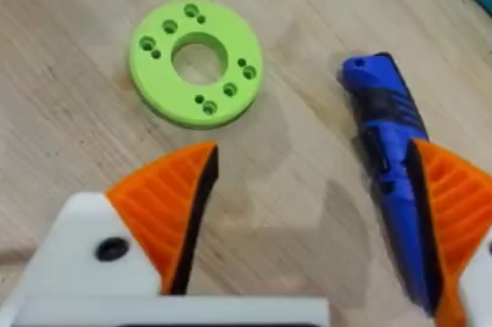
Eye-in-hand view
Width of the bright-green disc please. Around 8.7 centimetres, I'd say.
what is distance of the blue pen-shaped electric screwdriver to the camera The depth is 32.3 centimetres.
